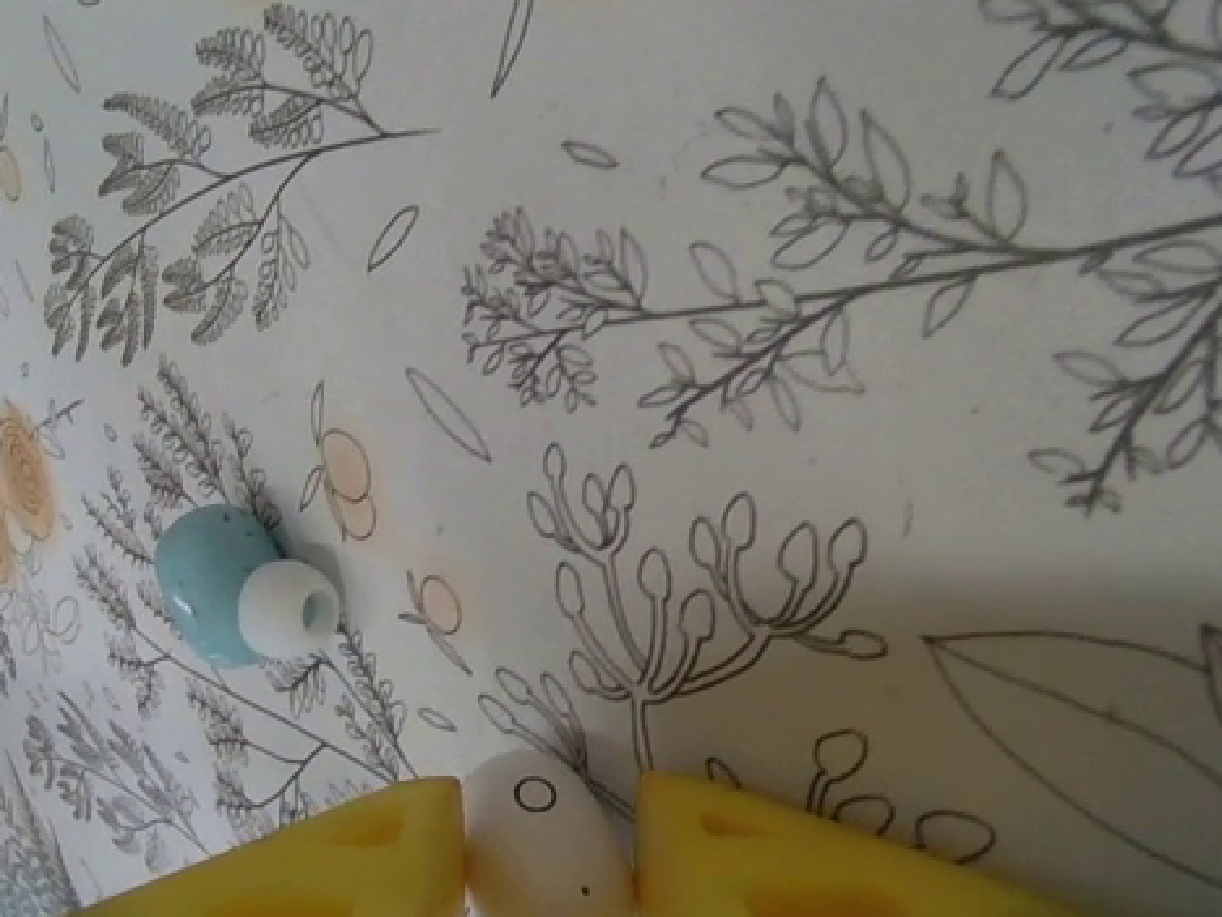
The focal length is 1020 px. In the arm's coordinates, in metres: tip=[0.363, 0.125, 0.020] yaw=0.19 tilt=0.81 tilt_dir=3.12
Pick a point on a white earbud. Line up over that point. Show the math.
White earbud: pixel (544, 855)
Going straight down, the gripper lands at: (550, 824)
Error right in the picture ≈ 0.002 m
Error up in the picture ≈ -0.001 m
Picture right, in the arm's axes = (cos(yaw), sin(yaw)) = (cos(0.19), sin(0.19)) = (0.982, 0.189)
Picture up, in the arm's axes = (-sin(yaw), cos(yaw)) = (-0.189, 0.982)
Move = error right × picture right + error up × picture up = 0.002 × (0.982, 0.189) + (-0.001) × (-0.189, 0.982) = (0.002, -0.001) m
New position = tip + move = (0.363, 0.125) + (0.002, -0.001) = (0.365, 0.124) m
Distance to move = √(0.002² + (-0.001)²) = 0.002 m
Lined up before the move (within 0.02 m)? 0.002 < 0.02, so yes
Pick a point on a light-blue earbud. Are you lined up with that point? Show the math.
Light-blue earbud: pixel (249, 586)
Going straight down, the gripper lands at: (550, 824)
Error right in the picture ≈ -0.049 m
Error up in the picture ≈ 0.007 m
Picture right, in the arm's axes = (cos(yaw), sin(yaw)) = (cos(0.19), sin(0.19)) = (0.982, 0.189)
Picture up, in the arm's axes = (-sin(yaw), cos(yaw)) = (-0.189, 0.982)
Move = error right × picture right + error up × picture up = -0.049 × (0.982, 0.189) + 0.007 × (-0.189, 0.982) = (-0.049, -0.002) m
New position = tip + move = (0.363, 0.125) + (-0.049, -0.002) = (0.314, 0.123) m
Distance to move = √((-0.049)² + (-0.002)²) = 0.049 m
Lined up (within 0.02 m)? 0.049 ≥ 0.02, so no
